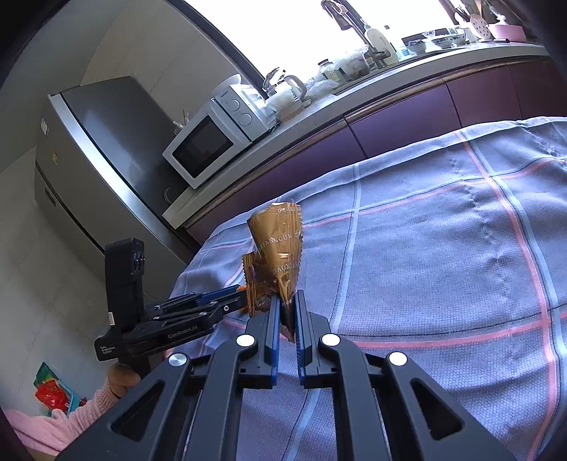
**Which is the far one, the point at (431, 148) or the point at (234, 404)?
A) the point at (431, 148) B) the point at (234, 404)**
A

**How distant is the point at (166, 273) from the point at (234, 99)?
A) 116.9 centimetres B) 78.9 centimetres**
B

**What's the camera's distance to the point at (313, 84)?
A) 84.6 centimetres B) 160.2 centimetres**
A

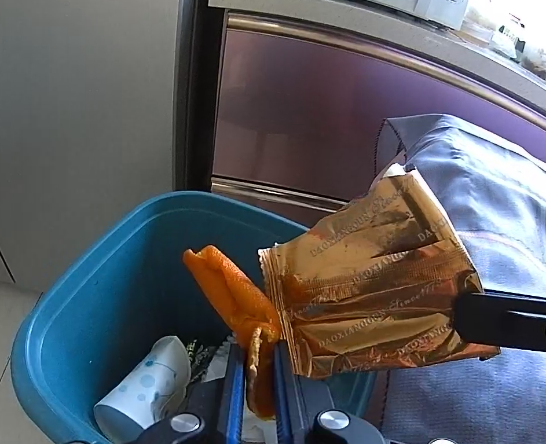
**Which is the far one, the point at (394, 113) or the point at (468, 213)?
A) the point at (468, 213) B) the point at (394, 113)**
B

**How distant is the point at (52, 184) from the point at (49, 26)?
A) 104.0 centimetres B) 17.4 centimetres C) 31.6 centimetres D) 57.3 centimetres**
C

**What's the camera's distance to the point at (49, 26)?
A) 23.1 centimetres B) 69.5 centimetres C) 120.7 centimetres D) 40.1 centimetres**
D

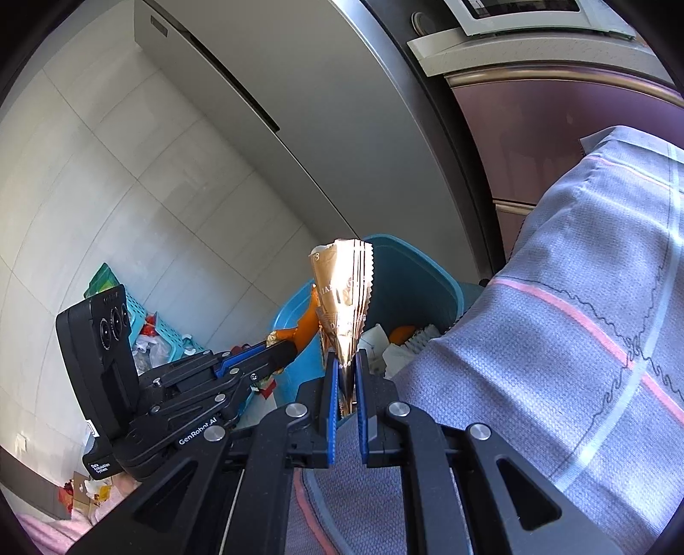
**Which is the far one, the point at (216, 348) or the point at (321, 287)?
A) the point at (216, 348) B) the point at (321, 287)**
A

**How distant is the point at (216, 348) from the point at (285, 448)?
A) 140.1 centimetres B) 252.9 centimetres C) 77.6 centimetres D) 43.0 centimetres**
A

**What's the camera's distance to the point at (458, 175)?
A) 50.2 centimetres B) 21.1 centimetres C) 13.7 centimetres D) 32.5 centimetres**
A

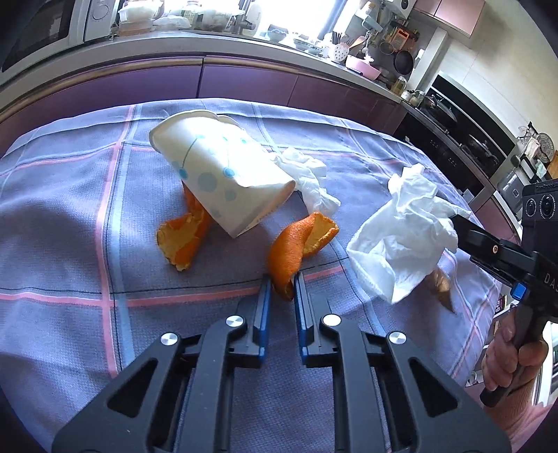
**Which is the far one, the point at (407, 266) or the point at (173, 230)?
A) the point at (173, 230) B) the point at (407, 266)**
A

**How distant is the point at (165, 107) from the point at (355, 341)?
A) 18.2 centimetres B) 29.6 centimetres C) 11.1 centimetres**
B

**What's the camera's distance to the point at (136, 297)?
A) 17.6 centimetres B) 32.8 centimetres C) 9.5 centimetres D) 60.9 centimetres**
C

